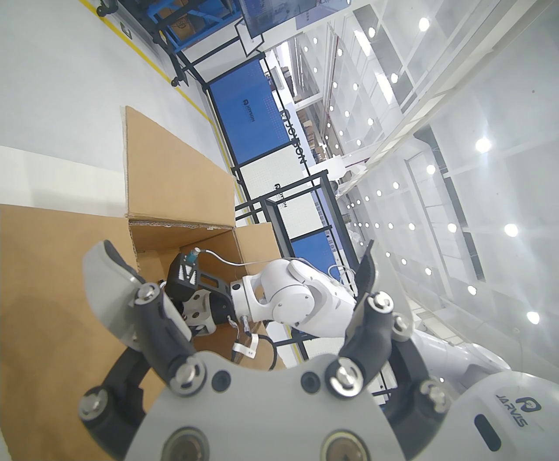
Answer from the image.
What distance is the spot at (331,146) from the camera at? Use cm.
approx. 573.3 cm

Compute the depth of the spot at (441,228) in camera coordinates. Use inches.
approx. 170.3 in

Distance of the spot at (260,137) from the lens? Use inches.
approx. 123.7 in

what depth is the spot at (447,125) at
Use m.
approx. 3.638 m

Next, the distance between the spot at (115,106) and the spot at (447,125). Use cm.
approx. 505.5 cm

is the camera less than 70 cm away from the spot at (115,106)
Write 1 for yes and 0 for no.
0

